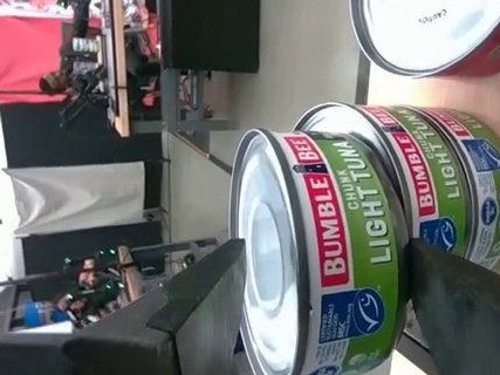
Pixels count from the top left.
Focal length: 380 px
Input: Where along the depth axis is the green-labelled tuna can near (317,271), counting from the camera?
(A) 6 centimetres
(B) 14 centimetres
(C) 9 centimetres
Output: C
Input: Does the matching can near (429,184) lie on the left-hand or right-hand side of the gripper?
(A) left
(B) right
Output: B
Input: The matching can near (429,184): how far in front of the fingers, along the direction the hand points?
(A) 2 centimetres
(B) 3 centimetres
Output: A
